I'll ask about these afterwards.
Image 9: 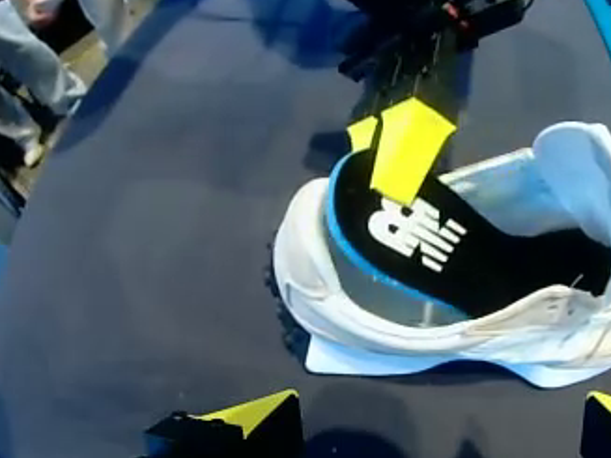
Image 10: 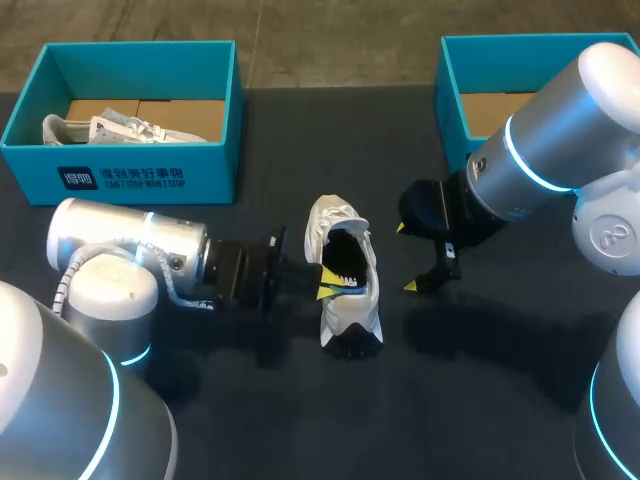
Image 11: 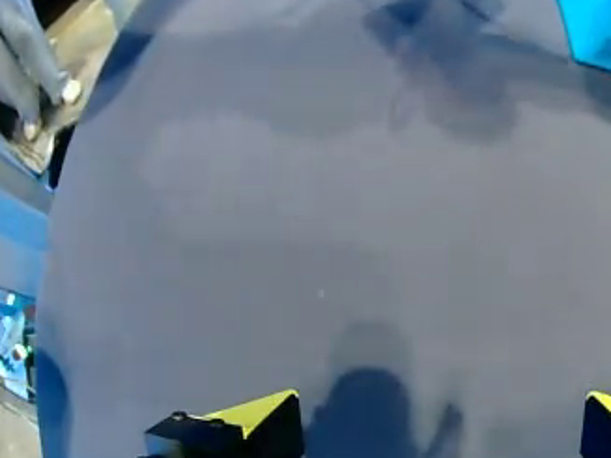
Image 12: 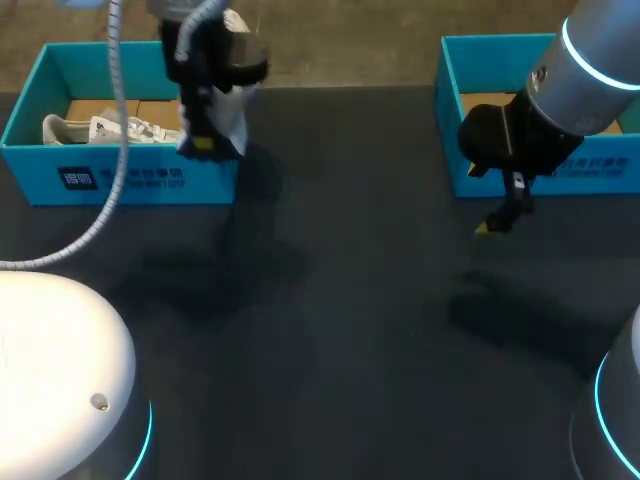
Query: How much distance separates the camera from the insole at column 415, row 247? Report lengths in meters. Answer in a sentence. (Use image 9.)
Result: Seen from the camera, the insole at column 415, row 247 lies at a depth of 0.157 m.
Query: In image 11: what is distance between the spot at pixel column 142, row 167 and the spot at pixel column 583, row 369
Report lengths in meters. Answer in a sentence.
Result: In the real scene, the spot at pixel column 142, row 167 and the spot at pixel column 583, row 369 are separated by 0.497 m, point to point.
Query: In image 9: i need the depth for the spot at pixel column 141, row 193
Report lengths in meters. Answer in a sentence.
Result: From the lens, the spot at pixel column 141, row 193 is about 0.326 m away.
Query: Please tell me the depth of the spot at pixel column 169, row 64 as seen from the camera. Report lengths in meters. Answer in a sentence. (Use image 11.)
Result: From the lens, the spot at pixel column 169, row 64 is about 0.462 m away.
